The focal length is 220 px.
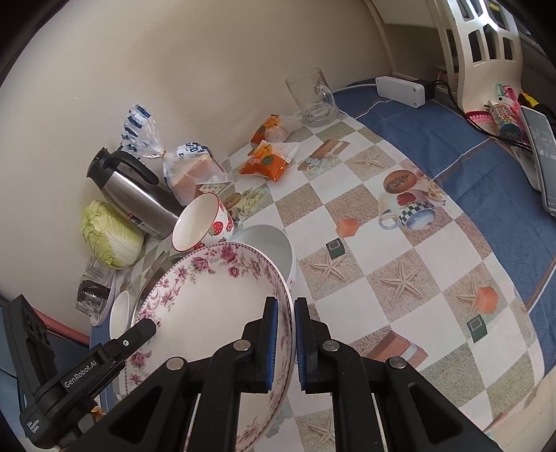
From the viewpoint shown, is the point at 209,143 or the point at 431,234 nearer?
the point at 431,234

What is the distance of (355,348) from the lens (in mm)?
184

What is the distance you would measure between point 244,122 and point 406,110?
14.98 inches

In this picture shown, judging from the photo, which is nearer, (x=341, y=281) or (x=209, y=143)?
(x=341, y=281)

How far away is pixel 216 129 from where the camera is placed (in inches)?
19.73

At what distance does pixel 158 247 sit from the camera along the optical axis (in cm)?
49.7

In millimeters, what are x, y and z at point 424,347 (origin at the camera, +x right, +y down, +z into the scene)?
(142, 114, 150)

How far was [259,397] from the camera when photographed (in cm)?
10.6

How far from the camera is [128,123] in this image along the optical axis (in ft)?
1.031

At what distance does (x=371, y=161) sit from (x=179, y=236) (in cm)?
34.7

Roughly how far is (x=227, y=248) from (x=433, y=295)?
0.678 ft

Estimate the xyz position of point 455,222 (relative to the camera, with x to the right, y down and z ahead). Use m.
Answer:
(0.208, -0.010, 0.192)

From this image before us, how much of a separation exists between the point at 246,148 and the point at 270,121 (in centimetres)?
10.1

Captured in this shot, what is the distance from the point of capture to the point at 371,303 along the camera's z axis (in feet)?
0.663

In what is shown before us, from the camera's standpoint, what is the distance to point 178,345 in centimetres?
16.1

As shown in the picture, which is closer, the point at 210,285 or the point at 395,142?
the point at 210,285

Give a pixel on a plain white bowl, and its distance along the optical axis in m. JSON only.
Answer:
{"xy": [275, 251], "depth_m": 0.263}

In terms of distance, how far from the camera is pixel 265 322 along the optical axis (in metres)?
0.089
